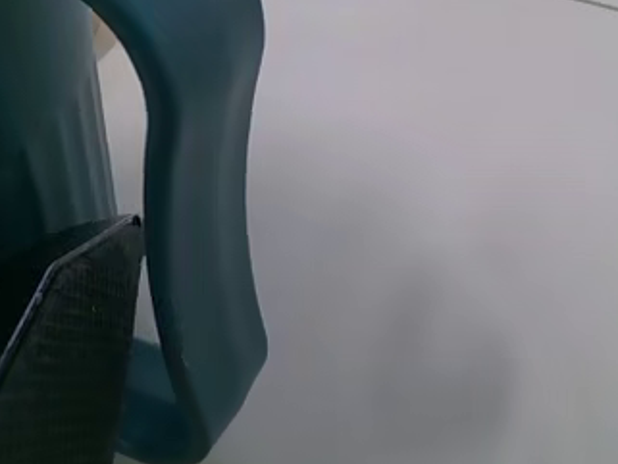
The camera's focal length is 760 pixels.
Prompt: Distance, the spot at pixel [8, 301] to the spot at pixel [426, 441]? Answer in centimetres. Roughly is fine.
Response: 8 cm.

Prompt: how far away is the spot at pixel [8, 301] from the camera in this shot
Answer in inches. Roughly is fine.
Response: 3 in.

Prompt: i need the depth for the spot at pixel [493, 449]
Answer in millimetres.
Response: 124 mm.

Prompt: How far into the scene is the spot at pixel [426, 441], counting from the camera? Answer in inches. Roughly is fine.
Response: 5 in.

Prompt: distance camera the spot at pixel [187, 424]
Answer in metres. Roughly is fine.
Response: 0.10 m.

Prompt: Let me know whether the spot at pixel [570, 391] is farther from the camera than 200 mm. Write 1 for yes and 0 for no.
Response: 0

